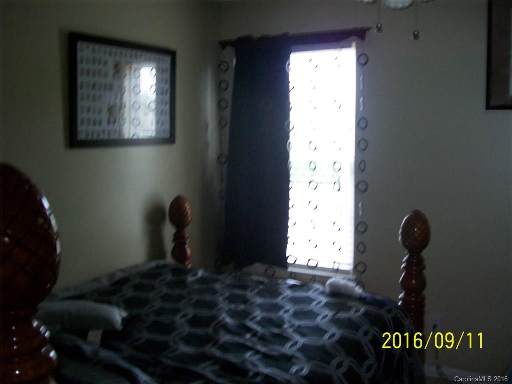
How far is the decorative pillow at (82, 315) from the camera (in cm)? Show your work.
Edge pixels: (37, 312), (126, 316)
Actual size ≈ 31.2 cm
Size in the image = √((126 − 37)² + (316 − 312)²) = 89 px
Focal length ≈ 530 px
Distance from the camera = focal length × actual size ÷ size in the image = 530 × 31.2 ÷ 89 = 185.8 cm
